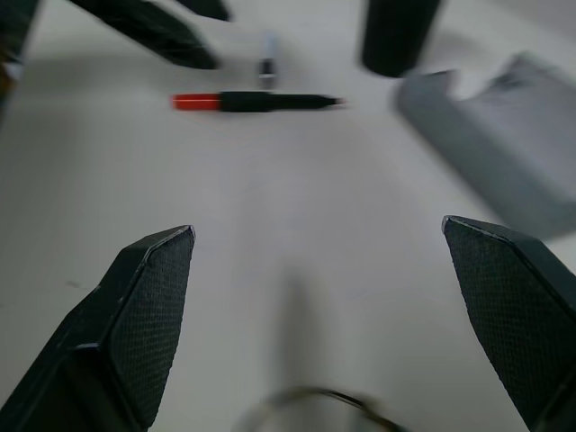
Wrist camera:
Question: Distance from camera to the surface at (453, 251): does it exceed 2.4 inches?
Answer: Yes.

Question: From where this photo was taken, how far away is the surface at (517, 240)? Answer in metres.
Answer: 0.073 metres.

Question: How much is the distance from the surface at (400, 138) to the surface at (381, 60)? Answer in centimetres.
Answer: 9.0 centimetres.

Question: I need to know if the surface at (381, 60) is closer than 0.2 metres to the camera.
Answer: No.

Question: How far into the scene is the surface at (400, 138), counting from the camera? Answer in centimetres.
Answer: 27.4 centimetres.

